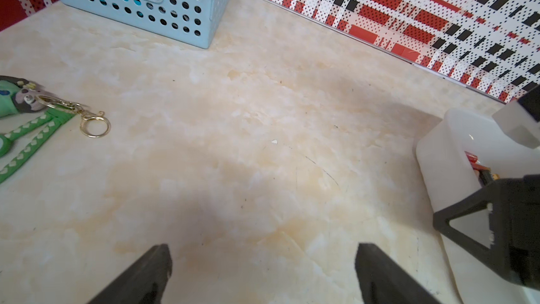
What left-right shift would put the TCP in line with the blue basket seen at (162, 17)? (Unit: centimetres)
left by 12.9 cm
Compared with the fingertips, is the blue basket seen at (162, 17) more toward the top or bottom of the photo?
top
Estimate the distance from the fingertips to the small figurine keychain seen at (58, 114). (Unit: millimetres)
225 mm
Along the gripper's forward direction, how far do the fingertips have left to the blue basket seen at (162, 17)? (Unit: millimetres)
250 mm
